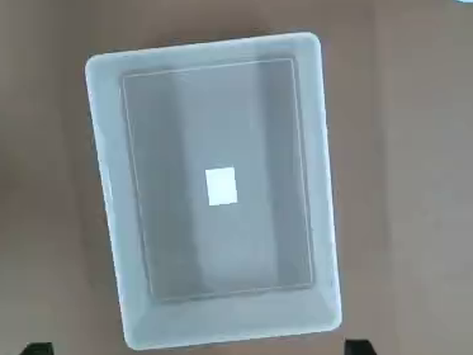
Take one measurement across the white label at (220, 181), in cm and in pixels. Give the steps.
Real size ≈ 4.5 cm
Endpoints: (219, 169), (223, 204)
Size in pixels = √((223 − 219)² + (204 − 169)²) = 35 px
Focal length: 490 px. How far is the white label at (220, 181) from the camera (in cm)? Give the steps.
Distance from the camera = focal length × real size / size in pixels = 490 × 4.5 / 35 = 63.0 cm
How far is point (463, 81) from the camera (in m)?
0.596
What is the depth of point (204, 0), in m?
0.585
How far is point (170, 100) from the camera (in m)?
0.603
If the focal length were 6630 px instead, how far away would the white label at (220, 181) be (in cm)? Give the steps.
Distance from the camera = focal length × real size / size in pixels = 6630 × 4.5 / 35 = 852.4 cm
